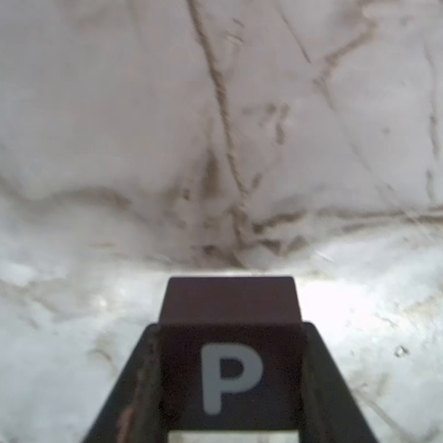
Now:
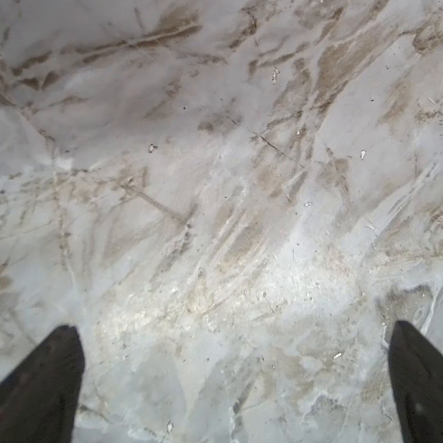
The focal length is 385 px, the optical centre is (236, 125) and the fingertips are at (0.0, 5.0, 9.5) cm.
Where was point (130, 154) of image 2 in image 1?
[371, 353]
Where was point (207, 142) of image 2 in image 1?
out of view
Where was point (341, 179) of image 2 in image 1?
out of view
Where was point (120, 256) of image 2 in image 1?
out of view
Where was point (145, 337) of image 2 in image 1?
out of view
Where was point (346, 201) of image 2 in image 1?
out of view
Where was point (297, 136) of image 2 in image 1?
out of view
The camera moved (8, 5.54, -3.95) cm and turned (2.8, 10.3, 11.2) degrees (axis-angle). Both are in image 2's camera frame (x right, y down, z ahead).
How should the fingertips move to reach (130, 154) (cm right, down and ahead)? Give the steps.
In image 1: (371, 353)
Lens distortion: small
Corrected for the turn = (371, 353) rotated by (-2.8, -10.3, -11.2) degrees = (342, 342)
Parallax in x = 342 - 130 = 212 px
Pixels from centre = 342 - 236 = 106 px
Depth = (focal length · move right - pixels from centre · move ahead) / parallax = (385 · 8 - 106 · (-3.95)) / 212 = (3080 - (-418.7)) / 212 = 3498.7 / 212 = 16.5 cm
Right of the camera = (x - centre x) · depth / focal length = (130 - 236) · 16.5 / 385 = -4.5 cm
Down from the camera = (y - centre y) · depth / focal length = (154 - 125) · 16.5 / 385 = 1.2 cm
Offset = (right, down, depth) - fingertips = (-4.5, 1.2, 16.5) - (0.0, 5.0, 9.5) = (-4.5, -3.8, 7.0) cm
Between the fingers? no
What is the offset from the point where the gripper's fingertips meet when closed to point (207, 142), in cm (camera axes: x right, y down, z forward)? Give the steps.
In image 1: out of view, so can't triangulate
Depth by eye ≈ 17.3 cm
Right of the camera = (x - centre x) · depth / focal length = (207 - 236) · 17.3 / 385 = -1.3 cm
Down from the camera = (y - centre y) · depth / focal length = (142 - 125) · 17.3 / 385 = 0.8 cm
Offset = (right, down, depth) - fingertips = (-1.3, 0.8, 17.3) - (0.0, 5.0, 9.5) = (-1.3, -4.2, 7.8) cm
Between the fingers? no
